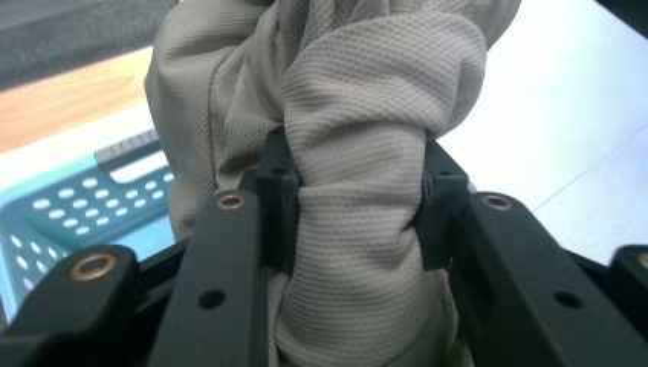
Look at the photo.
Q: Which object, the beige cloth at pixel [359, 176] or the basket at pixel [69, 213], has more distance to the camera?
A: The basket lies farther out.
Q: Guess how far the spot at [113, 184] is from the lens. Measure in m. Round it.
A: Maybe 0.24m.
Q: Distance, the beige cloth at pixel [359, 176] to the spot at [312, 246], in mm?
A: approx 21mm
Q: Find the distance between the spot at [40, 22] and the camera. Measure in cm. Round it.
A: That's 125cm.
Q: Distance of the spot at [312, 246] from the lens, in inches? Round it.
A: 3in, roughly.
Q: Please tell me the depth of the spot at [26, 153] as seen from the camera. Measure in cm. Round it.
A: The camera is 31cm from the spot at [26, 153].
